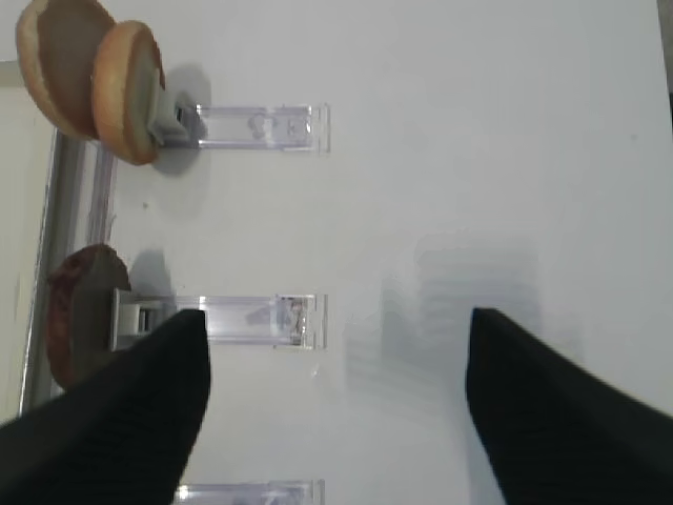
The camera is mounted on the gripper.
- What is the depth value of the spot at (490, 489) in cm?
- 35.7 centimetres
- What is the depth value of the spot at (42, 376) in cm?
- 36.4 centimetres
- What is the depth value of the spot at (294, 85) in cm?
- 40.9 centimetres
- What is the depth value of the spot at (16, 222) in cm?
- 38.7 centimetres
